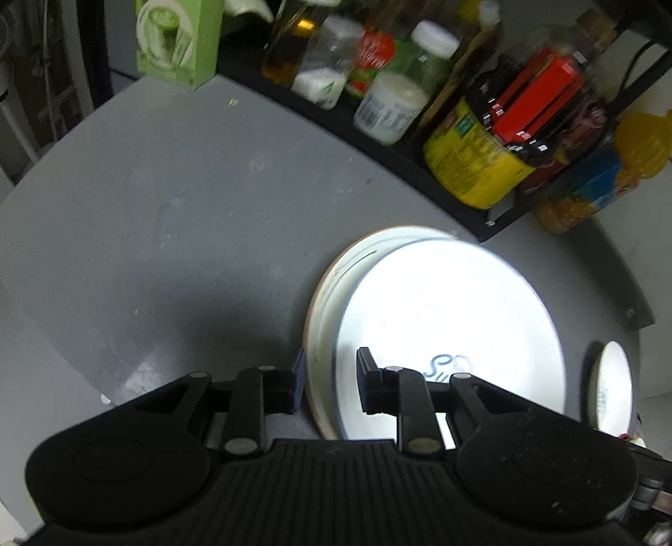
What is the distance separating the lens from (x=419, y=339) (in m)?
0.194

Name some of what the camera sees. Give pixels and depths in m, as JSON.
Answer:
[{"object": "brown-edged plate", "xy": [326, 303], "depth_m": 0.175}]

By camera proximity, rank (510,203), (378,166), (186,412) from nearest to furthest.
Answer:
(186,412), (378,166), (510,203)

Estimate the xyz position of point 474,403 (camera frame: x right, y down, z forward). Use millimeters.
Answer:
(38, 34, 73)

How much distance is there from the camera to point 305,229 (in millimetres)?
235

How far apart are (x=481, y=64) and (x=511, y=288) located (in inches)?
7.87

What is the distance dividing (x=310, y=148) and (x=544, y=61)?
0.217 m

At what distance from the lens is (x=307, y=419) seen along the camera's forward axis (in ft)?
0.605

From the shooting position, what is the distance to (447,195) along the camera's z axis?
0.276 m

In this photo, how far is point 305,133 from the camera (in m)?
0.272

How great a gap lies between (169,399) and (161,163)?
207mm

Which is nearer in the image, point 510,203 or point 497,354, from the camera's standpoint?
point 497,354

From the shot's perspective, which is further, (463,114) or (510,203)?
(510,203)

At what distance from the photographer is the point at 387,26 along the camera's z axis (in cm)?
21.2

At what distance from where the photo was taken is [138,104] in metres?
0.223

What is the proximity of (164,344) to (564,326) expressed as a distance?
0.424m

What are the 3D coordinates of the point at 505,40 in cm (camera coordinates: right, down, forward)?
(15.6, -21.4, 18.6)

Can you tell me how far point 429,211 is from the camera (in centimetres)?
28.9
